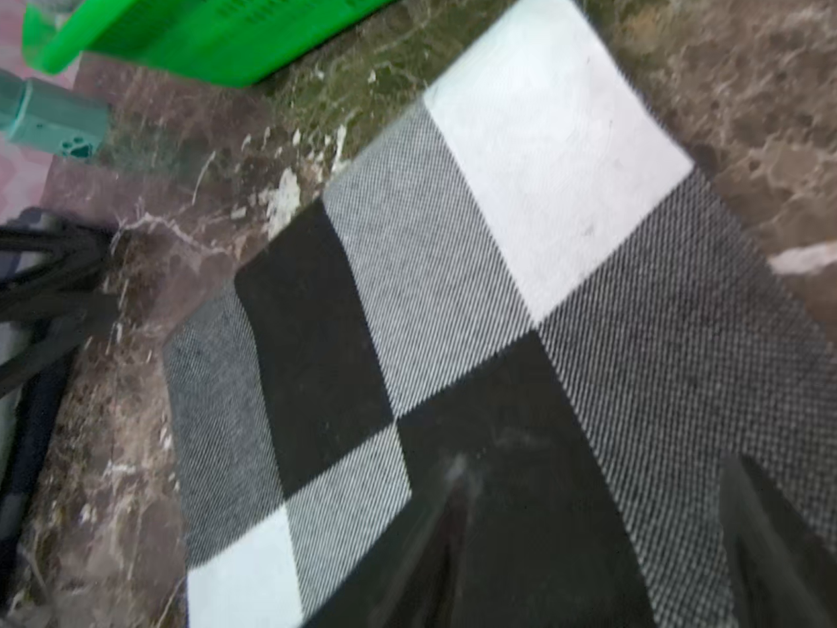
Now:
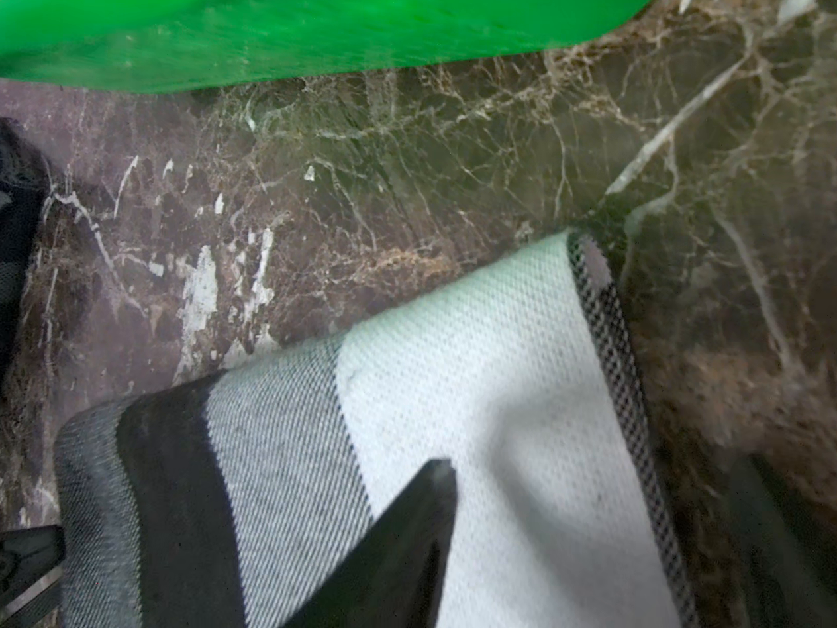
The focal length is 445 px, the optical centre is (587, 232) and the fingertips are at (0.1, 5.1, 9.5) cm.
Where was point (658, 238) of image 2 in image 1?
out of view
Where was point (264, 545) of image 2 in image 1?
[377, 256]
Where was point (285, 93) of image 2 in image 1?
[346, 44]
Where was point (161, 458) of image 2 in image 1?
[279, 267]
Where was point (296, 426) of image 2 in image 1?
[399, 150]
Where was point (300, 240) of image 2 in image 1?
[369, 117]
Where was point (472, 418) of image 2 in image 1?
[514, 71]
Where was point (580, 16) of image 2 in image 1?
out of view
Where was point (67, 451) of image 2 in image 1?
[178, 340]
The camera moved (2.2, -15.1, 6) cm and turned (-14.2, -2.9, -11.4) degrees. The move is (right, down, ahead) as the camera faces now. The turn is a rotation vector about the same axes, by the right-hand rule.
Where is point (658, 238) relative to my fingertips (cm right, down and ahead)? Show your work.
Match in image 1: out of view, so can't triangulate
Depth by eye ≈ 11.2 cm
Right of the camera = (x − centre x) × depth / focal length = (658 − 587) × 11.2 / 445 = 1.8 cm
Down from the camera = (y − centre y) × depth / focal length = (238 − 232) × 11.2 / 445 = 0.2 cm
From the fingertips = (right, down, depth) − fingertips = (1.8, 0.2, 11.2) − (0.1, 5.1, 9.5) = (1.7, -4.9, 1.7) cm
Between the fingers? no
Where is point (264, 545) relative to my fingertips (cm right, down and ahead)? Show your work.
Match in image 1: (377, 256)
Lens distortion: small
Without the rotation = (377, 256) rotated by (14.2, 2.9, 11.4) degrees = (409, 105)
Disparity in y = 105 − 545 = -440 px
Pixels from centre = 105 − 232 = -127 px
Depth = (focal length × move down − pixels from centre × move ahead) / disparity = (445 × (-15.1) − (-127) × 6) / (-440) = (-6719.5 − (-762)) / (-440) = -5957.5 / (-440) = 13.5 cm
Right of the camera ≈ -9.8 cm
Down from the camera ≈ 8.9 cm
From the fingertips = (right, down, depth) − fingertips = (-9.8, 8.9, 13.5) − (0.1, 5.1, 9.5) = (-9.9, 3.8, 4.0) cm
Between the fingers? no
